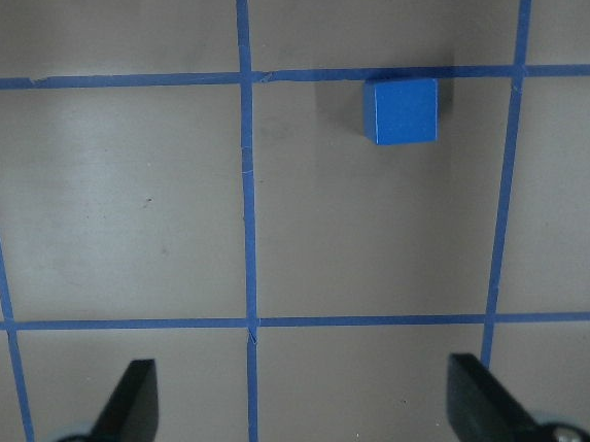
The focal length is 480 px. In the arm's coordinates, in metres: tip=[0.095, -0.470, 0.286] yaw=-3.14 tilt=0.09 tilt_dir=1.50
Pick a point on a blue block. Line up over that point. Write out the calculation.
Blue block: pixel (400, 107)
Spot straight below the gripper: (280, 197)
Gap right in the picture ~ 0.093 m
Gap up in the picture ~ 0.082 m
Picture right, in the arm's axes = (cos(yaw), sin(yaw)) = (cos(-3.14), sin(-3.14)) = (-1.000, -0.002)
Picture up, in the arm's axes = (-sin(yaw), cos(yaw)) = (0.002, -1.000)
Move = gap right * picture right + gap up * picture up = 0.093 * (-1.000, -0.002) + 0.082 * (0.002, -1.000) = (-0.093, -0.082) m
New position = tip + move = (0.095, -0.470) + (-0.093, -0.082) = (0.002, -0.552) m
Distance to move = sqrt((-0.093)**2 + (-0.082)**2) = 0.124 m
Lined up before moving (within 0.02 m)? 0.124 >= 0.02, so no
